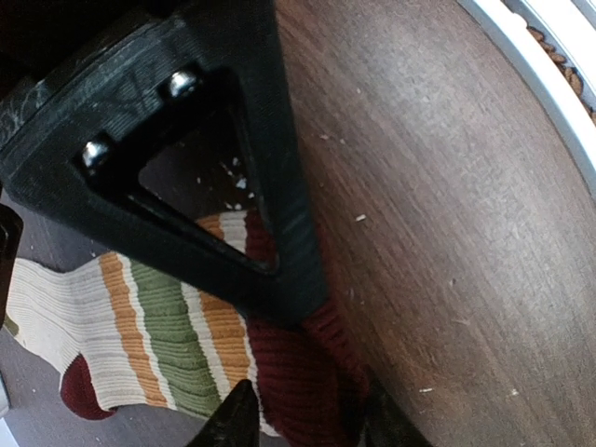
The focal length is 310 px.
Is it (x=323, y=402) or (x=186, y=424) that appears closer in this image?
(x=323, y=402)

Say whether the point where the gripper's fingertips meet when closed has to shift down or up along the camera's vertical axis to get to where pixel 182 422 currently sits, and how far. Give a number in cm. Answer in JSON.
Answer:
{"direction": "down", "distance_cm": 4.3}

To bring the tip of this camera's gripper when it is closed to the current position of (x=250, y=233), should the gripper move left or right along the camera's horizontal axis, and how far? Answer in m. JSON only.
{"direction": "left", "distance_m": 0.020}

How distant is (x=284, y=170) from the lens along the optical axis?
6.6cm

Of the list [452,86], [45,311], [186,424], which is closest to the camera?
[452,86]

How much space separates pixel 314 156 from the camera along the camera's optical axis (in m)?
0.102

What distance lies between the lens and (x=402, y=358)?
0.098 meters

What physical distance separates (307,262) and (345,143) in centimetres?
4.4

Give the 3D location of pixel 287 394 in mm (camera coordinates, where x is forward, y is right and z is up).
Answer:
(81, -5, -46)

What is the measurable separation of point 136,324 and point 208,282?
0.091 meters

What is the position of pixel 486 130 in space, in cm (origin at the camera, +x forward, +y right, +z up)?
(8.5, 5.7, 3.2)

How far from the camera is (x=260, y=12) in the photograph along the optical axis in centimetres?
4.9

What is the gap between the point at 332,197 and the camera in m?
0.101

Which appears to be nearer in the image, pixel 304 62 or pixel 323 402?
pixel 323 402

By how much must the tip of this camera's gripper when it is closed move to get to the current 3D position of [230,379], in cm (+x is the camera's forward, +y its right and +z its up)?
(2.1, -3.1, -0.6)

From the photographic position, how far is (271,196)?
0.220 feet

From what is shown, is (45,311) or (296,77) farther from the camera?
(45,311)

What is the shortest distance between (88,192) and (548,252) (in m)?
0.124

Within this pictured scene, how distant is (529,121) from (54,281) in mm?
256

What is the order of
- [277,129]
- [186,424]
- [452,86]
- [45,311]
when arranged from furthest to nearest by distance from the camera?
[45,311], [186,424], [452,86], [277,129]

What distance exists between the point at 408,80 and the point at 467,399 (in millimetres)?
112

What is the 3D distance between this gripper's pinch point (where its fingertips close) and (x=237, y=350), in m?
0.034

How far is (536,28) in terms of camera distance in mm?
74

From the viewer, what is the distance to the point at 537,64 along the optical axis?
0.076 meters

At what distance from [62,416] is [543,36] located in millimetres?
386

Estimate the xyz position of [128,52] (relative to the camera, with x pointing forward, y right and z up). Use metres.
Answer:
(0.042, -0.031, 0.031)

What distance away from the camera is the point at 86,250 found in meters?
0.143
